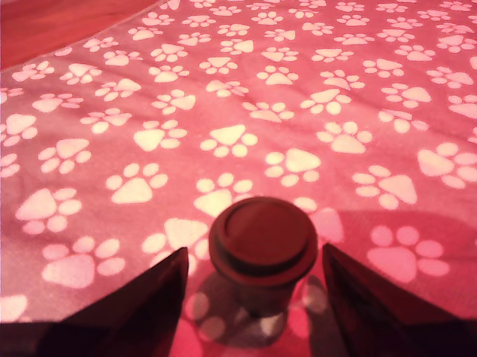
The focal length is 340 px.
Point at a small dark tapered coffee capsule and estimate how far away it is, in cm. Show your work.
Location: (262, 239)
Edges: (228, 279), (310, 220)
Span in the image = sqrt((310 - 228)^2 + (279 - 220)^2) = 101 px
Physical span ≈ 3.2 cm
Distance from the camera = focal length * physical span / span in the image = 340 * 3.2 / 101 = 10.8 cm
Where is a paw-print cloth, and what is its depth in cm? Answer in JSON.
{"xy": [333, 108], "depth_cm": 23.2}
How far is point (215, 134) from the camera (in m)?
0.215
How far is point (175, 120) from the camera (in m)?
0.227
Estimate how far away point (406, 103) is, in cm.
23.5
